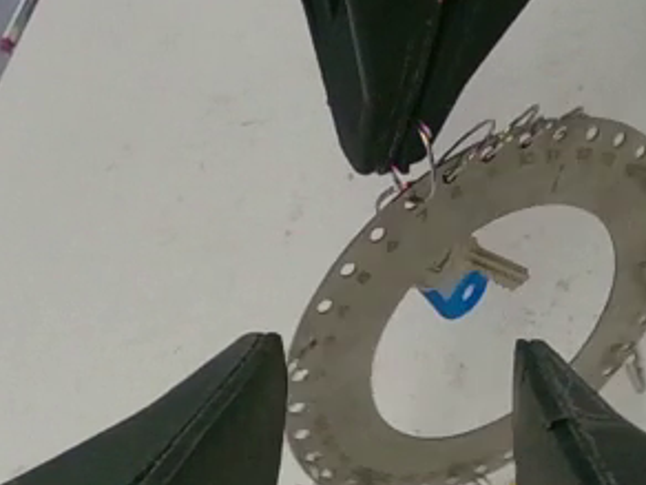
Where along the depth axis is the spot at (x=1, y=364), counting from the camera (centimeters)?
59.8
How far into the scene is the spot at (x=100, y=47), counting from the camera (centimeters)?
74.0
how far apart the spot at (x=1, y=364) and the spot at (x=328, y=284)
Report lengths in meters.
0.418
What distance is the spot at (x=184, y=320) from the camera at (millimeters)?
534
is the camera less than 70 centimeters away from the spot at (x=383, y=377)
Yes
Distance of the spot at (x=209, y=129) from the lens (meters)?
0.615
